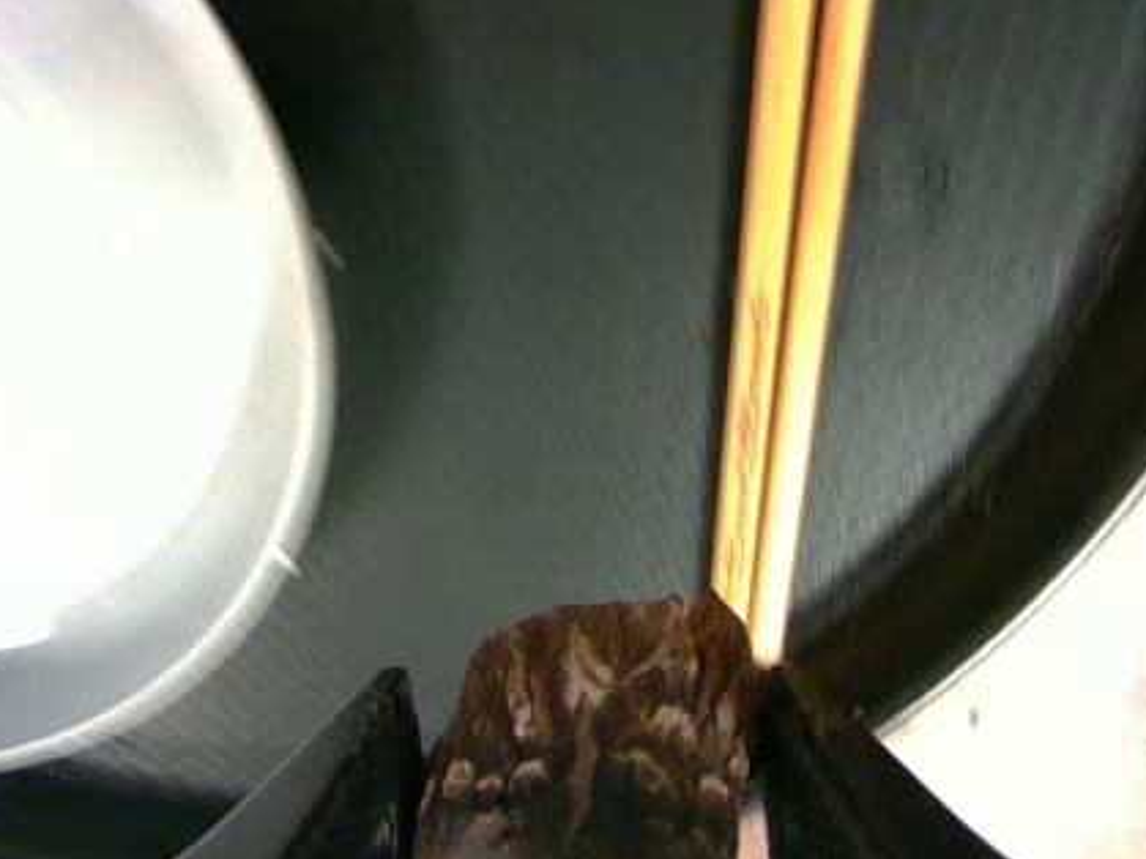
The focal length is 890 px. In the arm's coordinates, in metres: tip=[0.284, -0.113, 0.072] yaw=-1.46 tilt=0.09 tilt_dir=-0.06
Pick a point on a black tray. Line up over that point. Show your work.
Black tray: pixel (496, 45)
Where the gripper would land: (591, 713)
Gap right in the image ≈ -0.015 m
Gap up in the image ≈ 0.068 m
Image right, in the arm's axes = (cos(yaw), sin(yaw)) = (cos(-1.46), sin(-1.46)) = (0.111, -0.994)
Image up, in the arm's axes = (-sin(yaw), cos(yaw)) = (0.994, 0.111)
Move = gap right × image right + gap up × image up = -0.015 × (0.111, -0.994) + 0.068 × (0.994, 0.111) = (0.066, 0.022) m
Goal = tip + move = (0.284, -0.113) + (0.066, 0.022) = (0.350, -0.091) m
Length of the move = √(0.066² + 0.022²) = 0.070 m
Already lined up (within 0.02 m)? 0.070 ≥ 0.02, so no
